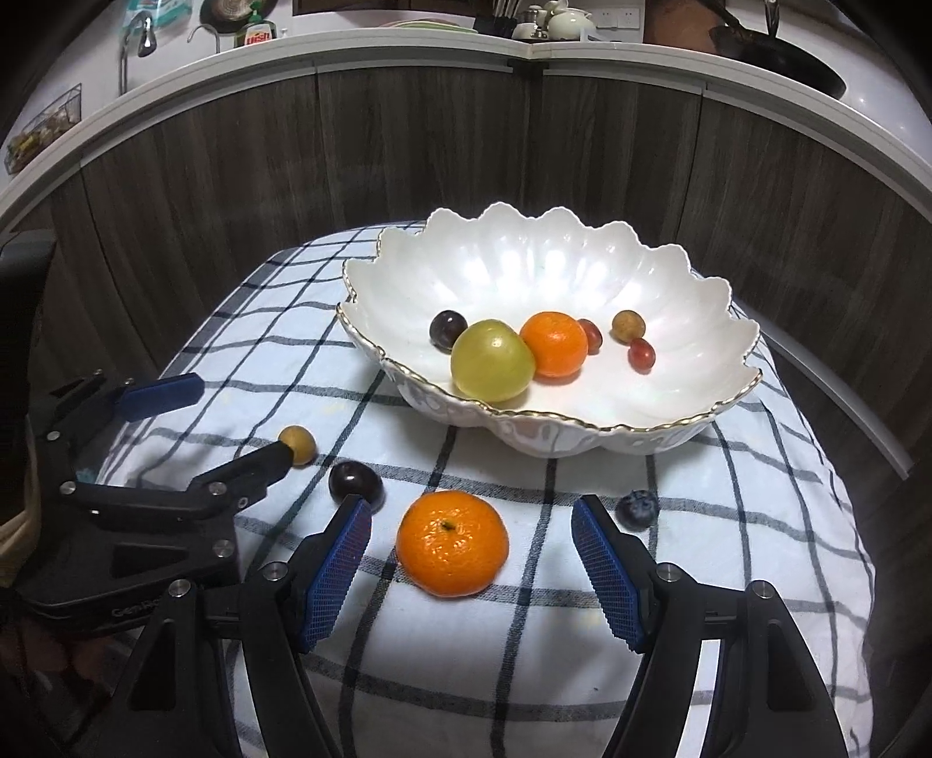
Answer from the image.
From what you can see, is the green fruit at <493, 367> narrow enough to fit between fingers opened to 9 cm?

Yes.

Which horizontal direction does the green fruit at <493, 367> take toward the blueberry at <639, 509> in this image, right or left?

Right.

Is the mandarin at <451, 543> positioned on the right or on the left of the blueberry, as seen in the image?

Left.

